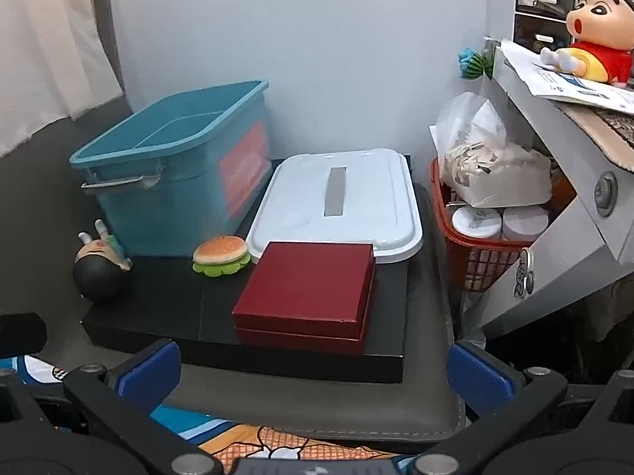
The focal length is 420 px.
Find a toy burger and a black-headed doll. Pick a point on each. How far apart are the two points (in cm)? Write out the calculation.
Toy burger: at (220, 255), depth ≈ 43.3 cm
Black-headed doll: at (99, 268), depth ≈ 41.0 cm
Difference in the image plane ≈ 13.7 cm
Depth difference = 43.3 - 41.0 = 2.3 cm
Total distance = sqrt(difference in the image plane^2 + depth difference^2) = sqrt(13.7^2 + 2.3^2) = 13.9 cm
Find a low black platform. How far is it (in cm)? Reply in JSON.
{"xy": [188, 315], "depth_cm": 40.5}
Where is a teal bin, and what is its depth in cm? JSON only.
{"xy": [177, 170], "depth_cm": 41.0}
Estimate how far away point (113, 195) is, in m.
0.44
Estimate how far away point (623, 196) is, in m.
0.14
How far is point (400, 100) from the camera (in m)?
0.60
